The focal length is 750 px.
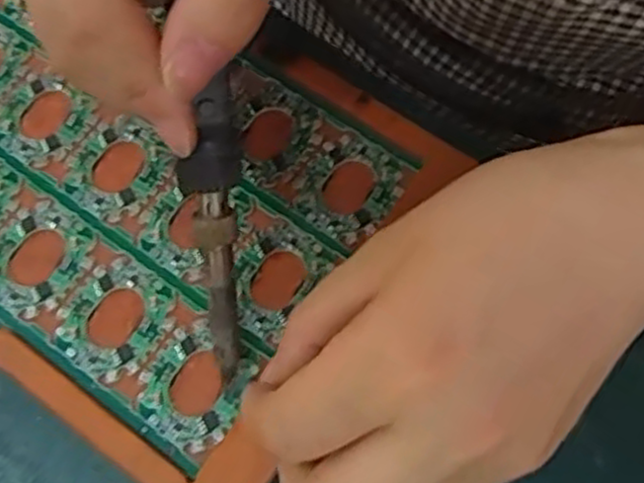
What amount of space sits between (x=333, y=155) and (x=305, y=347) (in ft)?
0.252

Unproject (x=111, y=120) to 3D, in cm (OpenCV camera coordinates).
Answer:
(-7.3, -4.3, 26.3)

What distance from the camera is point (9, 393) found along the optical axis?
248mm

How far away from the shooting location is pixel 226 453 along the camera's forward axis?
0.225m

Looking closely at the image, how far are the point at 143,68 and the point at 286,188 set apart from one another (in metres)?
0.083

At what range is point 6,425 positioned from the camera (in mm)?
245

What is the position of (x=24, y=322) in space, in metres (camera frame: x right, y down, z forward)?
(-0.093, 0.025, 0.243)

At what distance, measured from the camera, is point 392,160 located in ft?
0.834

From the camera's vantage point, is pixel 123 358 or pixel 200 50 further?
pixel 123 358

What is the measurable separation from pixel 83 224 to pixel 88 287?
2.2 cm

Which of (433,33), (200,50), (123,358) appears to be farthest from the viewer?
(433,33)

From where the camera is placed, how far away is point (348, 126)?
25.9cm

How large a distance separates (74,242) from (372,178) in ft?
0.329

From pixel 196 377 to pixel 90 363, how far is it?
1.29 inches

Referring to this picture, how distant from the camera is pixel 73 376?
236mm

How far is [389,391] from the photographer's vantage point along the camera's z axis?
162mm

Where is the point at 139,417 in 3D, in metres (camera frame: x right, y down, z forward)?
(-0.054, 0.052, 0.233)

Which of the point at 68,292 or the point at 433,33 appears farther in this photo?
the point at 433,33

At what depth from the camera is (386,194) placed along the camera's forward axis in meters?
0.251

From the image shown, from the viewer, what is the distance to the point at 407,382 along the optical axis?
0.160 meters

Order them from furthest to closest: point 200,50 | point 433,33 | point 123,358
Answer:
point 433,33 → point 123,358 → point 200,50

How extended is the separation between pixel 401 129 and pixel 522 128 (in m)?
0.108
